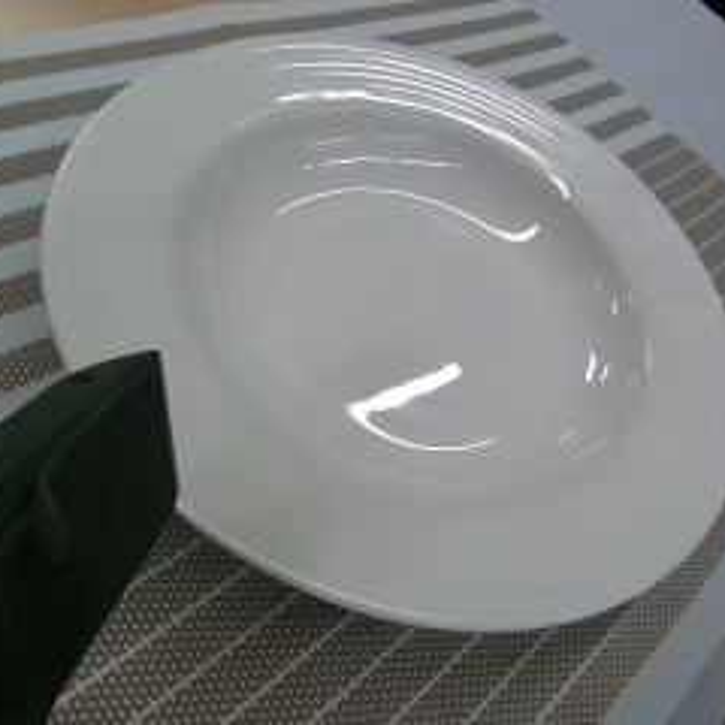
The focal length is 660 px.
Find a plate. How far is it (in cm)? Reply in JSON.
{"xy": [406, 279], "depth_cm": 23.0}
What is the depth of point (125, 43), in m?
0.258
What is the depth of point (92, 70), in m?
0.243
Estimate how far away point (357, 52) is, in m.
0.244
